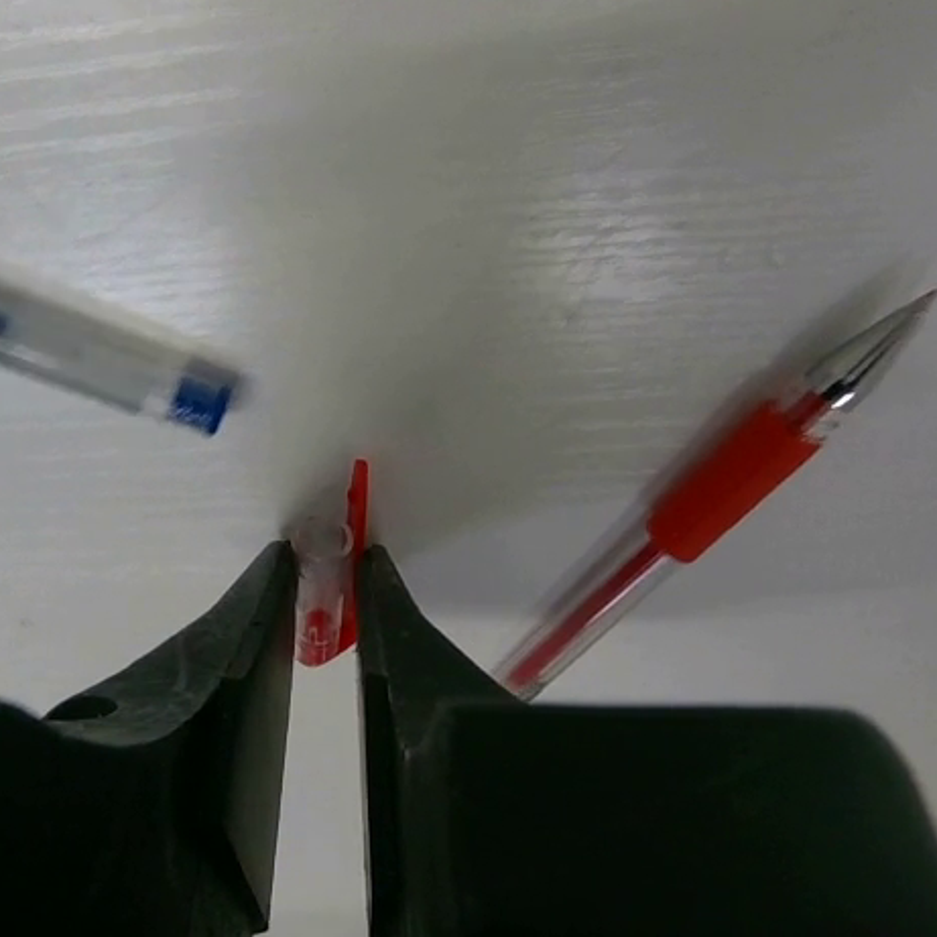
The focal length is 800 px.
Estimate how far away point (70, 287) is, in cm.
11.5
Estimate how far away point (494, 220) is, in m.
0.106
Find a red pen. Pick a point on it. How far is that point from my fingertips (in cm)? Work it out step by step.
Where the fingertips would meet: at (325, 562), depth ≈ 14.9 cm
Red pen: at (783, 429), depth ≈ 12.0 cm
Ahead = object depth - fingertip depth = 12.0 - 14.9 = -2.9 cm
Right of the fingertips ≈ 7.0 cm
Down from the fingertips ≈ -2.4 cm
Total distance = sqrt(ahead^2 + right^2 + down^2) = sqrt((-2.9)^2 + 7.0^2 + (-2.4)^2) = 7.9 cm
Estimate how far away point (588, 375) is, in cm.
12.2
